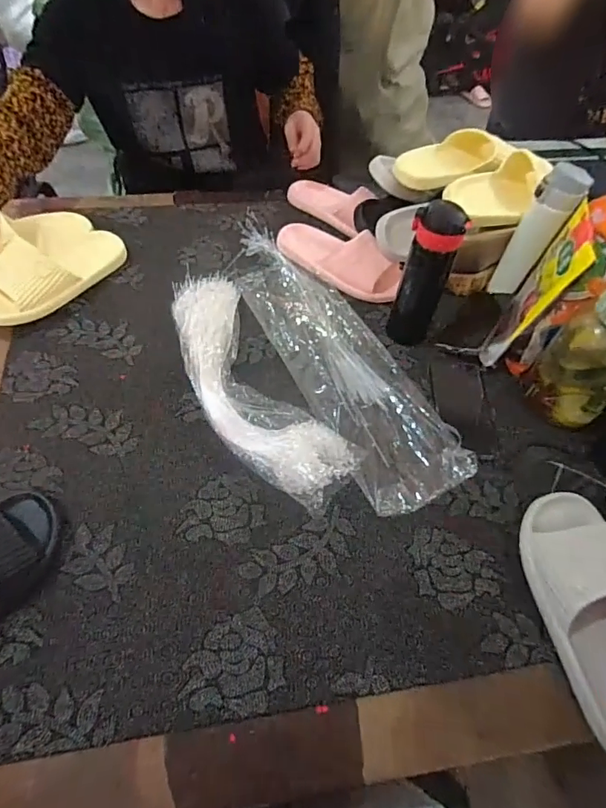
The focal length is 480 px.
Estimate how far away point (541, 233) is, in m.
0.72
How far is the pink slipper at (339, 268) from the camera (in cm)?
84.1
